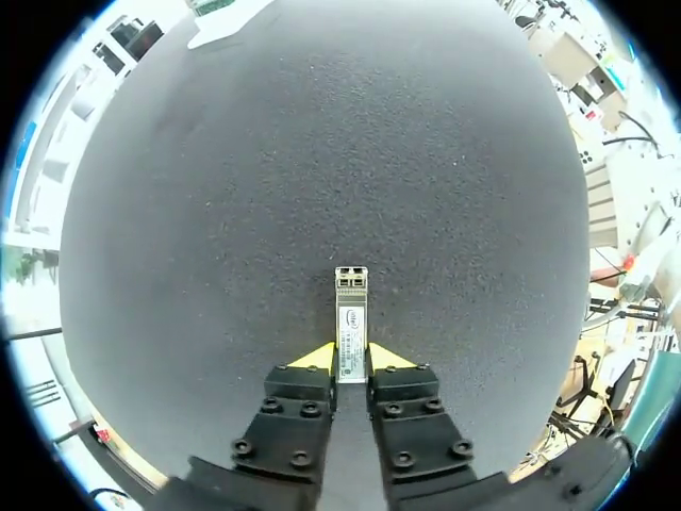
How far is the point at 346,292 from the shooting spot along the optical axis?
96 mm

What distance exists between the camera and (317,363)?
8.3 centimetres

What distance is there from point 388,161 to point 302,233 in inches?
2.28

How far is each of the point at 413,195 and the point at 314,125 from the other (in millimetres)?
68

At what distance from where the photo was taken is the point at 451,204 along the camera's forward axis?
10.6 centimetres

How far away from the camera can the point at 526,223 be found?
0.106m

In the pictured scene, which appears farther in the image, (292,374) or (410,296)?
(410,296)

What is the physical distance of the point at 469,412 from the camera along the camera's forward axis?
9.7cm

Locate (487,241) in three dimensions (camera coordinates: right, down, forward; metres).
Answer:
(0.074, -0.010, 0.105)

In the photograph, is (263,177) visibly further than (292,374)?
Yes

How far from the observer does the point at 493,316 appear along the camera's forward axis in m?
0.102

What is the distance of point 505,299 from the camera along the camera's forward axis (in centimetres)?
10.3

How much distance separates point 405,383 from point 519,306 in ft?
0.289

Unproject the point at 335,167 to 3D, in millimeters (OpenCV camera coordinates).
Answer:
(-8, -47, 107)

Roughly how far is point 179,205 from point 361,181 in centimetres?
11.2

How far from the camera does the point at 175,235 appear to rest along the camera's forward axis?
0.345ft

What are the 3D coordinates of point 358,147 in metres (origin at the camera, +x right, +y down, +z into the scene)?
(0.004, -0.060, 0.108)

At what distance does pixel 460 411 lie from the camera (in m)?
0.098

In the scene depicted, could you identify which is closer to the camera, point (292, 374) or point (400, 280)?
point (292, 374)

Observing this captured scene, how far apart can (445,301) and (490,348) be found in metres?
0.042

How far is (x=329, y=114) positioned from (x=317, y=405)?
141 mm
